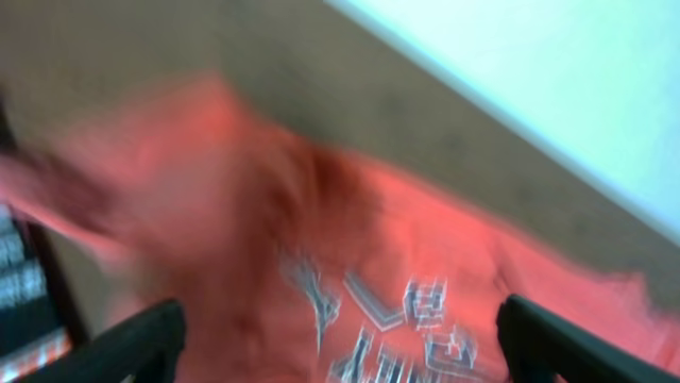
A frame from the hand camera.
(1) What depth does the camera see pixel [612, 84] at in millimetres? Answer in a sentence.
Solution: Its depth is about 382 mm.
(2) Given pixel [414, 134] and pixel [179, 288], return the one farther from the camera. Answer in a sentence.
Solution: I think pixel [414, 134].
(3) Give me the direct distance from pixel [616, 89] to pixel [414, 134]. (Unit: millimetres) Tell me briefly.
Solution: Best guess: 245 mm.
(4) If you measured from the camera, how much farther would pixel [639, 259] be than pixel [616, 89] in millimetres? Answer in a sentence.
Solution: It's 60 mm farther away.
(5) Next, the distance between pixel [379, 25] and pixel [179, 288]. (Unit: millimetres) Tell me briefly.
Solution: About 332 mm.
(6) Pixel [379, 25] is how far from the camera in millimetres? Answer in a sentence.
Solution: I'd say 385 mm.
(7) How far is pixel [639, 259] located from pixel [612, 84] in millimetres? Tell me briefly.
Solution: Approximately 233 mm.
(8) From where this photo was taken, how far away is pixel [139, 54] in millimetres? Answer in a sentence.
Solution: It's roughly 261 mm from the lens.
